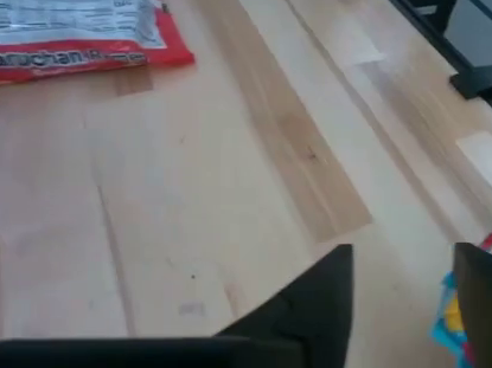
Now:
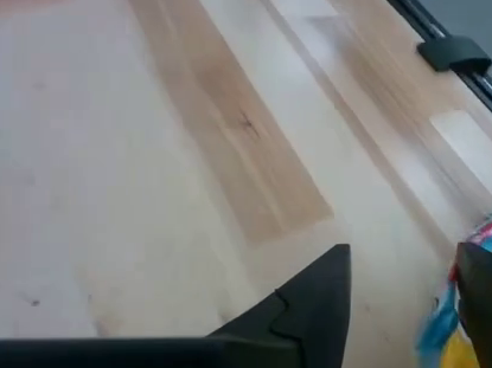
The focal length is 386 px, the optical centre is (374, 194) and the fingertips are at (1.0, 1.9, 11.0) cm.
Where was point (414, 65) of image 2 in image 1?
[446, 95]
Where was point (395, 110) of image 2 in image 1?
[426, 135]
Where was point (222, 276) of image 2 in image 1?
[297, 262]
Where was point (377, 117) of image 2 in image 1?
[411, 142]
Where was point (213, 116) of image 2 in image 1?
[289, 153]
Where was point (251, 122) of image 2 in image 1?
[315, 155]
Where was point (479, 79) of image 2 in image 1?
out of view
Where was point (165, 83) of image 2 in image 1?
[257, 131]
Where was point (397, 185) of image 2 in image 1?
[424, 196]
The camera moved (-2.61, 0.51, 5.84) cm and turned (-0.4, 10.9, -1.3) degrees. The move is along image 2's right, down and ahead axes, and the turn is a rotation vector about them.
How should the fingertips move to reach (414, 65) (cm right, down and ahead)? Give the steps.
Match in image 1: (446, 95)
Lens distortion: small
Corrected for the turn = (446, 95) rotated by (0.4, -10.9, 1.3) degrees = (374, 95)
Parallax in x = 374 - 414 = -40 px
Pixels from centre = 374 - 374 = 0 px
Depth = (focal length × move right - pixels from centre × move ahead) / parallax = (386 × (-2.61) - 0 × 5.84) / (-40) = (-1007.46 - 0) / (-40) = -1007.46 / (-40) = 25.2 cm
Right of the camera = (x - centre x) × depth / focal length = (414 - 374) × 25.2 / 386 = 2.6 cm
Down from the camera = (y - centre y) × depth / focal length = (65 - 194) × 25.2 / 386 = -8.4 cm
Offset = (right, down, depth) - fingertips = (2.6, -8.4, 25.2) - (1.0, 1.9, 11.0) = (1.6, -10.3, 14.2) cm
Between the fingers? no
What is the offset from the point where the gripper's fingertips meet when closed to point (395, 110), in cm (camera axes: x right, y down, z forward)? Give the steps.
Match in image 1: (426, 135)
Lens distortion: small
Corrected for the turn = (426, 135) rotated by (0.4, -10.9, 1.3) degrees = (354, 133)
Parallax in x = 354 - 395 = -41 px
Pixels from centre = 354 - 374 = -20 px
Depth = (focal length × move right - pixels from centre × move ahead) / parallax = (386 × (-2.61) - (-20) × 5.84) / (-41) = (-1007.46 - (-116.8)) / (-41) = -890.66 / (-41) = 21.7 cm
Right of the camera = (x - centre x) × depth / focal length = (395 - 374) × 21.7 / 386 = 1.2 cm
Down from the camera = (y - centre y) × depth / focal length = (110 - 194) × 21.7 / 386 = -4.7 cm
Offset = (right, down, depth) - fingertips = (1.2, -4.7, 21.7) - (1.0, 1.9, 11.0) = (0.2, -6.6, 10.7) cm
Between the fingers? no
